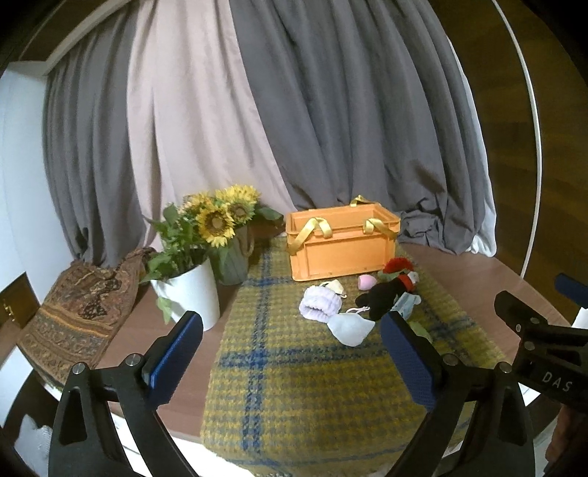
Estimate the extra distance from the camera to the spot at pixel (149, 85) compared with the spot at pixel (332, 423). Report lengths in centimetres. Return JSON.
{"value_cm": 26.0}

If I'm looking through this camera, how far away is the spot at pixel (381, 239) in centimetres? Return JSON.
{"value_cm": 54.4}

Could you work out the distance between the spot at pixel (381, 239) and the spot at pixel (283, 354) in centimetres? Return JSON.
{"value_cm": 36.7}

